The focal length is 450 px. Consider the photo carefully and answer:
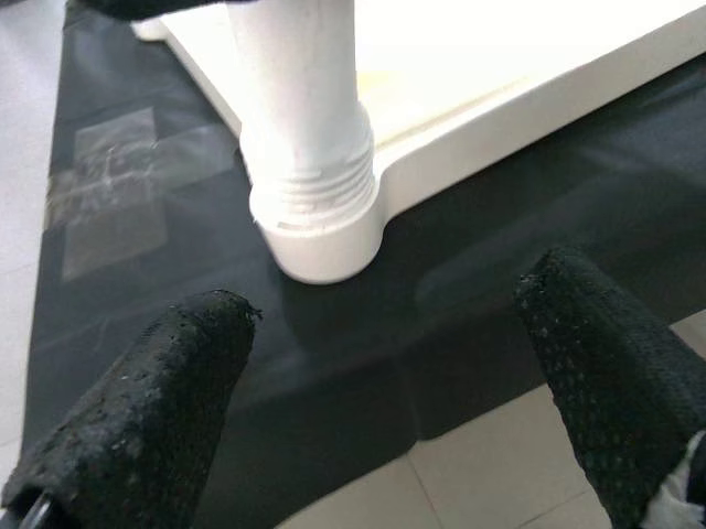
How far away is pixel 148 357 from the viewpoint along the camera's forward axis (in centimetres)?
6.7

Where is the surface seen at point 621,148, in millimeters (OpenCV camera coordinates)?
(133, -60, 224)

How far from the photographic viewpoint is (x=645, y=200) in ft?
0.665

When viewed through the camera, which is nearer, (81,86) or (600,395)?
(600,395)

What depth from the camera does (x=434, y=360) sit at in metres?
0.188

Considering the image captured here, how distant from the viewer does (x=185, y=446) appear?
6.8 cm

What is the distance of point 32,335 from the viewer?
0.672ft

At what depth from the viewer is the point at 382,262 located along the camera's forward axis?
0.668 ft

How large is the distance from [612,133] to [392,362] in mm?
168

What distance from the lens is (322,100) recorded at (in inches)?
5.25

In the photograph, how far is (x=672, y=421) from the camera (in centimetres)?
5.8

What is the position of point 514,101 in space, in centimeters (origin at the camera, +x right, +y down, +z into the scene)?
(7.2, -7.6, 20.7)

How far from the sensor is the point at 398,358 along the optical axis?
0.182m

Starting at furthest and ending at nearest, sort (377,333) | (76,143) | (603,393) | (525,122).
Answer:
(76,143) → (525,122) → (377,333) → (603,393)

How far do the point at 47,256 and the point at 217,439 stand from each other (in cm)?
21.3

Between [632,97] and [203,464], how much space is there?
278 mm

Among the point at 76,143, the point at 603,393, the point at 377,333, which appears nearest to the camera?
the point at 603,393

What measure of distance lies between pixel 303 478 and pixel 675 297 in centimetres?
19.5

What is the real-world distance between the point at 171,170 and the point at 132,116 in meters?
0.086

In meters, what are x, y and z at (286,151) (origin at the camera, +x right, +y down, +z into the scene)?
(-0.023, -0.038, 0.146)

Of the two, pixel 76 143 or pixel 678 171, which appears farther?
pixel 76 143

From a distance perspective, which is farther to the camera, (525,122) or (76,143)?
(76,143)

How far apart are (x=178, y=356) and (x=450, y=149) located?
0.168 m
